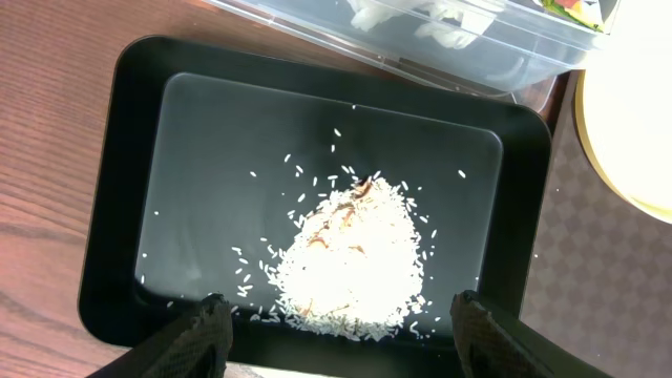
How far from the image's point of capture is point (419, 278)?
251 millimetres

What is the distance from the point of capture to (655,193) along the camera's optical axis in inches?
10.07

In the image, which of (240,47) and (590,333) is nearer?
(240,47)

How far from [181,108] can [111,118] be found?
0.05 m

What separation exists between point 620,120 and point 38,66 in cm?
42.2

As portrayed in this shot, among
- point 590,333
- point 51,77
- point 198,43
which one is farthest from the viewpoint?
point 590,333

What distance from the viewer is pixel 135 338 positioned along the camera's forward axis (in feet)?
0.70

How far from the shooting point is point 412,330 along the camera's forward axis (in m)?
0.25

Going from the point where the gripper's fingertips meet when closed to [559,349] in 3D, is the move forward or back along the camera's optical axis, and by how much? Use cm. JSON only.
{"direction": "back", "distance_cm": 3.3}

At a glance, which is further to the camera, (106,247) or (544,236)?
(544,236)

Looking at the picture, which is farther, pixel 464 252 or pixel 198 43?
pixel 464 252

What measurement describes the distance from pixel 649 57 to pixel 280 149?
0.28 m

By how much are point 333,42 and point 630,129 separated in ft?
0.76

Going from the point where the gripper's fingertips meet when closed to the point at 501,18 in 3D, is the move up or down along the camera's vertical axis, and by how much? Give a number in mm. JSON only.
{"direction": "up", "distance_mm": 110}

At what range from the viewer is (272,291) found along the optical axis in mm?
245

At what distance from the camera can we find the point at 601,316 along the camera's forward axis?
261 mm

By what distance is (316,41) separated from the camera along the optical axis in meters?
0.24

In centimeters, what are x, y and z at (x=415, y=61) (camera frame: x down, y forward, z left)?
(-9.1, 24.1, -5.4)

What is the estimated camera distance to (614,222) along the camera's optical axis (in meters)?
0.26

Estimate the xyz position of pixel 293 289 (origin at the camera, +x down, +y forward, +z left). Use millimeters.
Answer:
(71, 245, 32)

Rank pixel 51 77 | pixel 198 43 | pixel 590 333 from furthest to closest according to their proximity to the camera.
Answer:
pixel 590 333
pixel 51 77
pixel 198 43

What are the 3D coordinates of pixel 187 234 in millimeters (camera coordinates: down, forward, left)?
(32, 241, 107)

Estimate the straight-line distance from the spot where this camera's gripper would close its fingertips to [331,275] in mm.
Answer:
152

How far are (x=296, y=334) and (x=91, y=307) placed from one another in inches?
5.12

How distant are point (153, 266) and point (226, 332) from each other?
0.18 m

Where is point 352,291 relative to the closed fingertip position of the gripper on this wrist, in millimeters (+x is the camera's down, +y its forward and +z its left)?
(39, 151, -11)

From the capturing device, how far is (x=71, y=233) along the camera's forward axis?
23.9 centimetres
